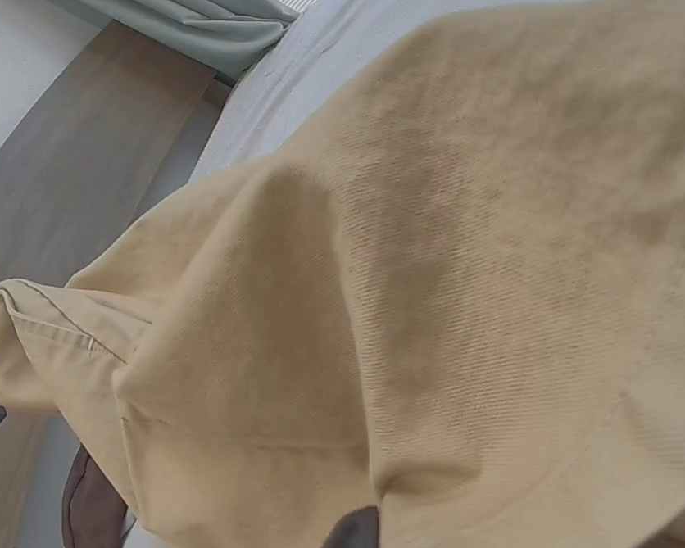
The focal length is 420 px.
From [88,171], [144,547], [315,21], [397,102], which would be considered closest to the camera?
[397,102]

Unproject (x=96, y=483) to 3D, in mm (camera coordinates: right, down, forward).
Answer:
(-292, 240, 429)

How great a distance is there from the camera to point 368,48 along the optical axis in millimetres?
407

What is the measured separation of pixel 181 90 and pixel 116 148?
12.04 inches

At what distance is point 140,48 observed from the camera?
1.196 metres

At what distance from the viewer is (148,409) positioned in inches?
5.00

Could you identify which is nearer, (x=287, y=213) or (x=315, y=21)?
(x=287, y=213)

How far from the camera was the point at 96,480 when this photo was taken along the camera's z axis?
43.2 centimetres

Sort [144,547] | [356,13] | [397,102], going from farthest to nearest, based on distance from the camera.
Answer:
[356,13] > [144,547] > [397,102]

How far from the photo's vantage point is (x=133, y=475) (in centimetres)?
15.5

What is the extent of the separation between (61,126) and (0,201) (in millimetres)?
266

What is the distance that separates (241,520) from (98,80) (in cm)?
133.7

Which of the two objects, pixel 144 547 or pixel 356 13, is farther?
pixel 356 13

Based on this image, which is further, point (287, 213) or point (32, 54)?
point (32, 54)

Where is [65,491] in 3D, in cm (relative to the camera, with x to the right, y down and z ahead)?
(-39.1, 29.6, 49.3)

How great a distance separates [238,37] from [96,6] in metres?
0.442

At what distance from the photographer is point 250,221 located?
9.7 cm

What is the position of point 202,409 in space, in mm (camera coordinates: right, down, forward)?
(-41, 39, 118)

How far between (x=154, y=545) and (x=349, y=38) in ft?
1.934

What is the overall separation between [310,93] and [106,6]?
101.4cm

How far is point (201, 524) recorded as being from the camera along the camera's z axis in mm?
140

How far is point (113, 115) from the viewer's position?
1.092 meters

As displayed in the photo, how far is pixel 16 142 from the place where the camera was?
36.02 inches
